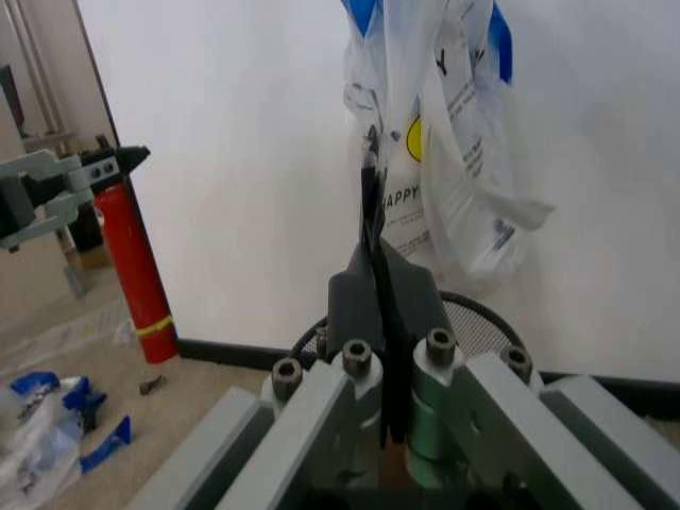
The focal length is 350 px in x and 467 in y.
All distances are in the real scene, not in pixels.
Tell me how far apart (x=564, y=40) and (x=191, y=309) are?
0.903 metres

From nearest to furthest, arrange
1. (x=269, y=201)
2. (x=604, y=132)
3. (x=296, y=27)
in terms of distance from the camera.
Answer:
(x=604, y=132) → (x=296, y=27) → (x=269, y=201)

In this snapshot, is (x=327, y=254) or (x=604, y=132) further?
(x=327, y=254)

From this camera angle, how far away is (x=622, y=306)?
0.502 meters

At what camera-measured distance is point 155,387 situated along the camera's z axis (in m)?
0.923

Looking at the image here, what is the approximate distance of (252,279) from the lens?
2.621 ft

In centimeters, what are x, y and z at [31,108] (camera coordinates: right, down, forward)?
(-243.5, -87.0, 274.8)

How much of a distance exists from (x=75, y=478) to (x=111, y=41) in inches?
28.62

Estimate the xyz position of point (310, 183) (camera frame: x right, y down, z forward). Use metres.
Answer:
(-0.047, -0.102, 0.662)

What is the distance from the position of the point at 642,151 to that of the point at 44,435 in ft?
3.877

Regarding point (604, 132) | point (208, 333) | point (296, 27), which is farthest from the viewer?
point (208, 333)

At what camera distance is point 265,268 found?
0.772 meters

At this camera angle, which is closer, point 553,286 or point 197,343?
point 553,286

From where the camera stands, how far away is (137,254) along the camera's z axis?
37.55 inches

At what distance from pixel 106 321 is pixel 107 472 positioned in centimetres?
81.1

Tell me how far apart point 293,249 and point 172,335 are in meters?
0.531

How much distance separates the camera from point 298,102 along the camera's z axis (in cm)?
62.9

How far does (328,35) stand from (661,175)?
1.627 feet

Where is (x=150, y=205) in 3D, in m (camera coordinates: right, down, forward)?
(-0.479, -0.094, 0.891)

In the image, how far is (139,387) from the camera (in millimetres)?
940

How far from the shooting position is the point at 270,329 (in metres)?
0.818

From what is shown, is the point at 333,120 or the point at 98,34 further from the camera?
the point at 98,34

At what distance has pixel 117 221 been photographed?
3.029 feet
